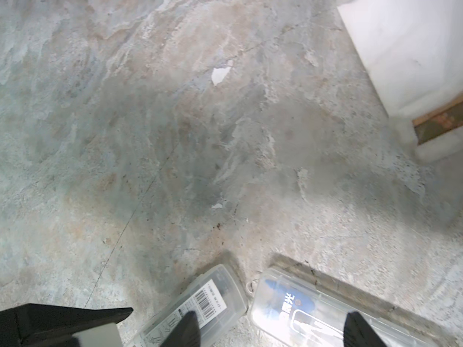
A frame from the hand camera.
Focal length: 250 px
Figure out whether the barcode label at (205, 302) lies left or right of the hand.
left
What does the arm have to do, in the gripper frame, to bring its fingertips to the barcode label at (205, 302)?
left by 4.9 cm, down by 7.9 cm and forward by 7.5 cm
